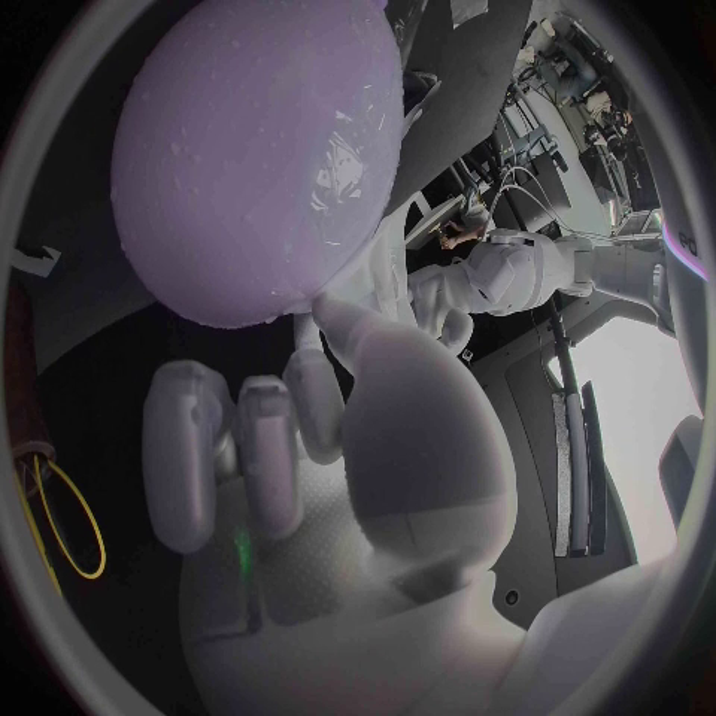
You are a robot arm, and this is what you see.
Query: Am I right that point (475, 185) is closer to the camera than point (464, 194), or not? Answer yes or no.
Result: yes
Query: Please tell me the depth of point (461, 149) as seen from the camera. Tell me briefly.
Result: Maybe 39.9 cm.
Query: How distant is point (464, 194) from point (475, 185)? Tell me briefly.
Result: 25.1 cm
